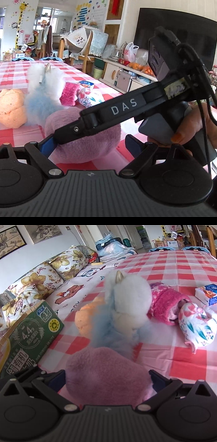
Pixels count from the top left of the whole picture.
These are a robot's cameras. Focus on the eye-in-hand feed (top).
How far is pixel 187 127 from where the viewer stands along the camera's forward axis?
11.3 centimetres

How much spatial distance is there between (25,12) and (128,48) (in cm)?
365.5

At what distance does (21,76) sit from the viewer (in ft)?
1.400

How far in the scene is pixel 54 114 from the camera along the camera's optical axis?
142mm

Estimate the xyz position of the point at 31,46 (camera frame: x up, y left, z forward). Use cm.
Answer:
(198.6, 238.4, 305.5)

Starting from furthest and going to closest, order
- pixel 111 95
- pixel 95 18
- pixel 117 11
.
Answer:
1. pixel 95 18
2. pixel 117 11
3. pixel 111 95

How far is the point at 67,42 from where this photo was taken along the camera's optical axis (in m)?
1.787

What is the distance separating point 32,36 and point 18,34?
1.631ft

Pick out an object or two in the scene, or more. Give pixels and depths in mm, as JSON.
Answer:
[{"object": "purple plush", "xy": [85, 147], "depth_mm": 134}, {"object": "orange plush", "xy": [10, 109], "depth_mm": 158}]

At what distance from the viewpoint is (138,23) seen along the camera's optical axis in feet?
4.731

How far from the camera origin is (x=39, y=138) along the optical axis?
0.187 meters

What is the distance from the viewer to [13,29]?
7.735ft

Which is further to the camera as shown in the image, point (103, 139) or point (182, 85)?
point (103, 139)

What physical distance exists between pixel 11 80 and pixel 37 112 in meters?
0.354

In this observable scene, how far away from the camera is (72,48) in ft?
6.335

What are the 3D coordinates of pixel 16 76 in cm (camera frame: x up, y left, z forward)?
(13.8, 39.5, 41.6)

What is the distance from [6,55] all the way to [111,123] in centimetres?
426.6

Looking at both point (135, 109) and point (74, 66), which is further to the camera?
point (74, 66)
